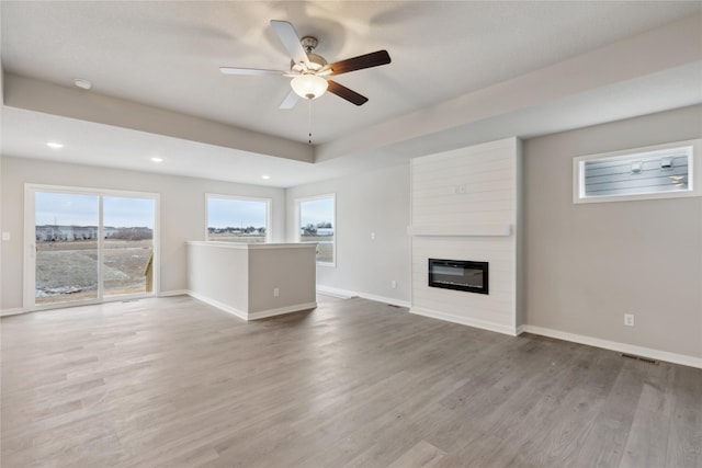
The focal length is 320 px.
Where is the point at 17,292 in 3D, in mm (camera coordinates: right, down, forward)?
(-5292, 921, 5020)

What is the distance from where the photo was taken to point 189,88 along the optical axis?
331 cm

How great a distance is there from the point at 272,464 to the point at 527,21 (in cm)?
335

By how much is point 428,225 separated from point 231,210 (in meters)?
4.87

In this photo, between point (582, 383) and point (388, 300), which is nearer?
point (582, 383)

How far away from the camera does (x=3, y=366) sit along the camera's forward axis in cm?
297

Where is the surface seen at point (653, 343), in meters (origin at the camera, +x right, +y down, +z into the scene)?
(3.13, 1.14, 3.29)

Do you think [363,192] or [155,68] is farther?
[363,192]

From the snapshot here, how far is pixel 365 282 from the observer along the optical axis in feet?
20.6

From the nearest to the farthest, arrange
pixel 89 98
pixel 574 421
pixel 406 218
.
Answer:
pixel 574 421
pixel 89 98
pixel 406 218

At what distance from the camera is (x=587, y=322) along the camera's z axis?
3.70 meters

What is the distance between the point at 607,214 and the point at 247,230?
6977 millimetres

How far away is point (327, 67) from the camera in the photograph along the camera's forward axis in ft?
7.66

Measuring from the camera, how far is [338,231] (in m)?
6.92

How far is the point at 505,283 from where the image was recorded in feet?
13.5

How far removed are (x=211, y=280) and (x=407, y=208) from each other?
3739 mm

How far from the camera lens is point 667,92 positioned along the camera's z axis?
280 centimetres

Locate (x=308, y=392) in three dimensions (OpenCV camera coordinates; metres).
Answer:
(-0.34, 1.28, 2.54)

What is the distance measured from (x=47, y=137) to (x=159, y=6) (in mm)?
3184

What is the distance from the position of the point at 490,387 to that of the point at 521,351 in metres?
1.08

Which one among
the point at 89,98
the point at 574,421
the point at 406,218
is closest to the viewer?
the point at 574,421

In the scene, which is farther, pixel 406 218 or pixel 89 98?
pixel 406 218

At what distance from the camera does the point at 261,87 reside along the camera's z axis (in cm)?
328
